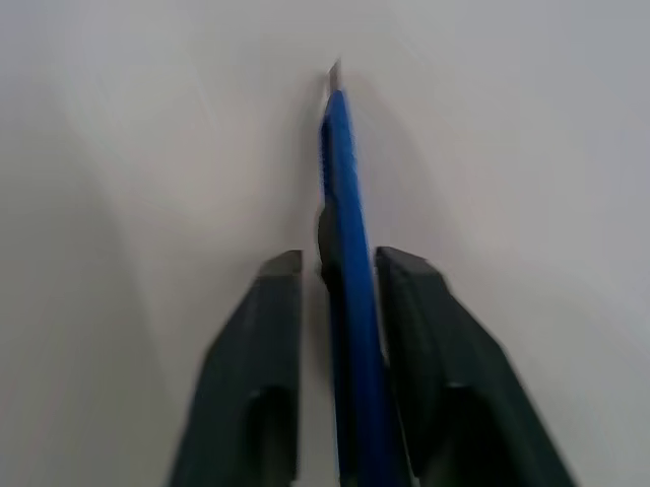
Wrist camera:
- nearer of the blue cutter at pixel (339,172) and the spot at (126,283): the blue cutter at pixel (339,172)
- the spot at (331,226) depth estimate: 9cm
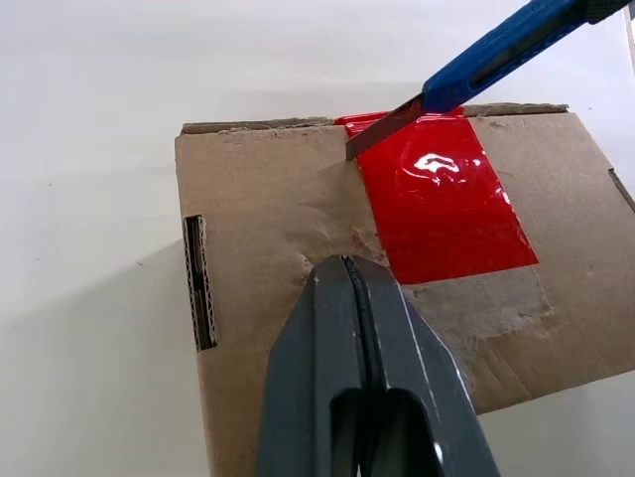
- nearer of the spot at (54,244) and the tape at pixel (445,204): the tape at pixel (445,204)
- the spot at (278,228) depth estimate: 11cm
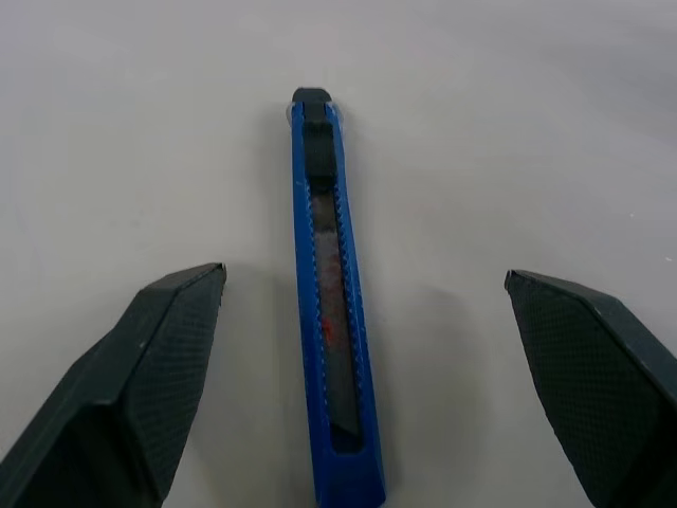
- nearer of the spot at (434,311) and the spot at (633,360): the spot at (633,360)
- the spot at (293,321) depth estimate: 10cm
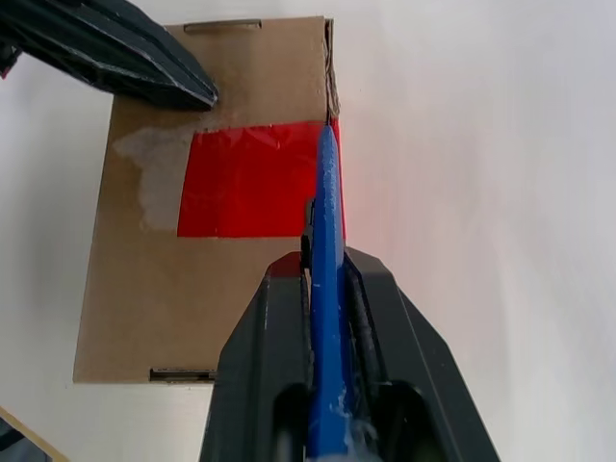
- nearer of the spot at (151,244) and the blue cutter at pixel (327,290): the blue cutter at pixel (327,290)
- the spot at (427,187) depth estimate: 20cm
